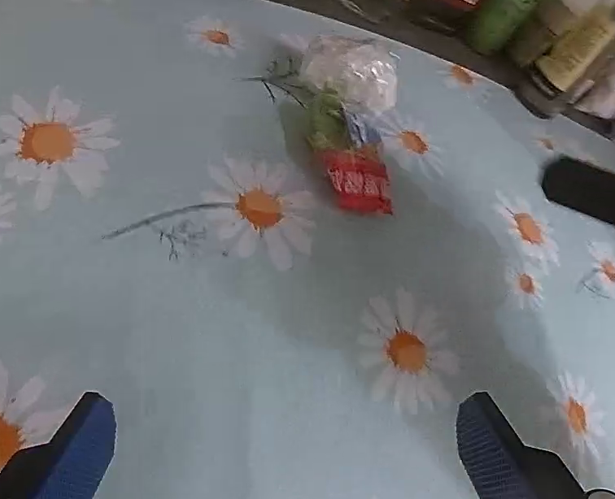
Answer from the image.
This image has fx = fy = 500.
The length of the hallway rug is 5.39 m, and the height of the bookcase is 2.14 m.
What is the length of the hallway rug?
The length of the hallway rug is 5.39 m.

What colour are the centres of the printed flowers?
Orange

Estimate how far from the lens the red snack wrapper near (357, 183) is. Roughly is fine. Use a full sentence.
The range from the camera to the red snack wrapper near (357, 183) is 25 cm.

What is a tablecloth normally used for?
A tablecloth is normally used to cover and protect the surface of a table.

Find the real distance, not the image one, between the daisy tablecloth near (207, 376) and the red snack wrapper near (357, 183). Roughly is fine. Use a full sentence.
Measured point to point, the daisy tablecloth near (207, 376) and the red snack wrapper near (357, 183) are 12 cm apart.

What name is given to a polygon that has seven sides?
A heptagon

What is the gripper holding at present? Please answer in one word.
Nothing

